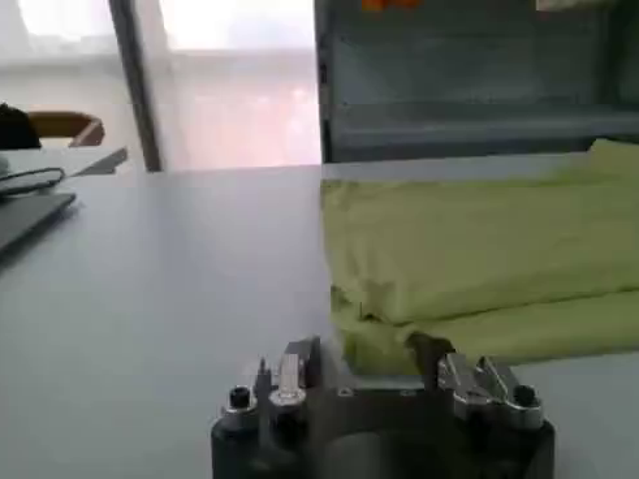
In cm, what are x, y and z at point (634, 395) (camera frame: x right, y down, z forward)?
(14.0, 6.9, 18.2)

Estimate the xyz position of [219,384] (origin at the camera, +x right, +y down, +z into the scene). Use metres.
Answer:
(-0.049, 0.071, 0.211)

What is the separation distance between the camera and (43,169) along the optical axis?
2.014 feet

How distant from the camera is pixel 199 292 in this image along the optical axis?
0.294m

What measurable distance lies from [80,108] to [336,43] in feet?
3.357

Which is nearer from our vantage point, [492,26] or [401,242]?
[401,242]

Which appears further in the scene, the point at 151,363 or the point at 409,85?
the point at 409,85

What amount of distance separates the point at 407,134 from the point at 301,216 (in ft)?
2.481

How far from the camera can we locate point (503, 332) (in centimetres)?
22.8

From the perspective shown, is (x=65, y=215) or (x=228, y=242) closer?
(x=228, y=242)

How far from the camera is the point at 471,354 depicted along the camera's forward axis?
0.212 m

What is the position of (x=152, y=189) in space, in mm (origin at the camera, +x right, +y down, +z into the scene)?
(-198, -59, 522)

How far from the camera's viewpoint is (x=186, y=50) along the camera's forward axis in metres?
1.575

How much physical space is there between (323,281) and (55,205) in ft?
1.017

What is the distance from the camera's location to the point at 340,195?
17.55 inches

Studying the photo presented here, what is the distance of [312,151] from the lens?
5.526ft

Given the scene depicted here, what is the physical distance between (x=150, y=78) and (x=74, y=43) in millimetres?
279

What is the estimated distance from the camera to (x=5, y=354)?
0.799 ft

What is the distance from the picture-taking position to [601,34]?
1318 mm

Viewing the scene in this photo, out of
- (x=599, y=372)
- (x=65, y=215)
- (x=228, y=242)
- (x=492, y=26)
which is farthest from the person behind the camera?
(x=492, y=26)

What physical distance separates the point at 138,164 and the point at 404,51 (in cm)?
110.7

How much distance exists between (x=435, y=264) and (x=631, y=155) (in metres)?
0.380

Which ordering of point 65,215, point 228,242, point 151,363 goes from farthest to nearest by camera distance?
point 65,215 > point 228,242 > point 151,363
